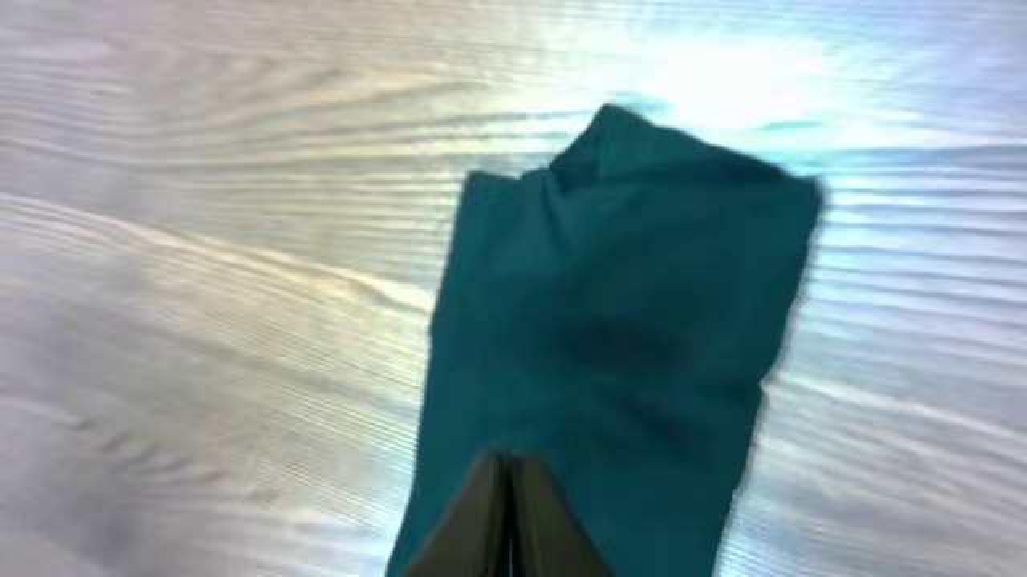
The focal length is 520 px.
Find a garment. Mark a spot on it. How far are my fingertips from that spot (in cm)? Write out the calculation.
Where the fingertips would meet: at (507, 477), depth ≈ 9.5 cm
Garment: at (629, 250), depth ≈ 25.6 cm
Ahead = object depth - fingertip depth = 25.6 - 9.5 = 16.1 cm
Right of the fingertips ≈ 6.0 cm
Down from the fingertips ≈ -5.2 cm
Total distance = √(ahead² + right² + down²) = √(16.1² + 6.0² + (-5.2)²) = 18.0 cm
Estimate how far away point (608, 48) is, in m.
0.265
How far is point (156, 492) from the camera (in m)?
0.391
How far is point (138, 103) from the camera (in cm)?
36.1
